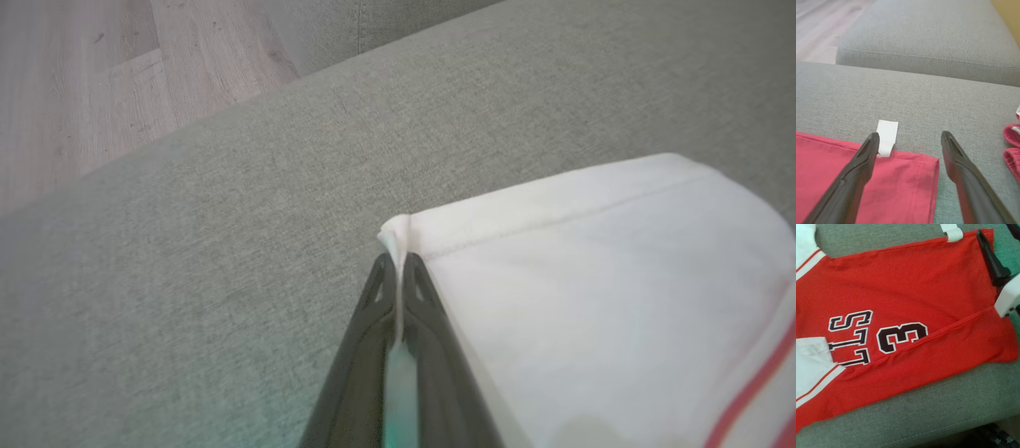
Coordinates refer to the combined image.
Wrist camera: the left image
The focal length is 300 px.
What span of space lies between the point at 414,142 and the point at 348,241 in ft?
0.187

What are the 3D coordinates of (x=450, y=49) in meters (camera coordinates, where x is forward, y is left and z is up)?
(0.170, -0.030, 0.106)

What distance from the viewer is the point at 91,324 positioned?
0.119m

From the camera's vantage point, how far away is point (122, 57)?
73.8 centimetres

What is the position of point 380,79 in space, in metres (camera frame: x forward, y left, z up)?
(0.163, 0.010, 0.085)

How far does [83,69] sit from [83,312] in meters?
1.027

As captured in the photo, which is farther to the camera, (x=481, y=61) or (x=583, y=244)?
(x=481, y=61)

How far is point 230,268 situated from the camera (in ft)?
0.402

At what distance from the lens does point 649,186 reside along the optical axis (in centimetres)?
11.5

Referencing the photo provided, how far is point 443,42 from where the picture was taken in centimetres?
17.3

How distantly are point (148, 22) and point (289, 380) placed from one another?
1127 millimetres

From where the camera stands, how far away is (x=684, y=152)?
125 mm

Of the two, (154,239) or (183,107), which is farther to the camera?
(183,107)

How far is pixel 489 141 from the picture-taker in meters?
0.136

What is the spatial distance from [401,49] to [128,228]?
0.169m

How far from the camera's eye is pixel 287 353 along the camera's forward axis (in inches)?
4.20
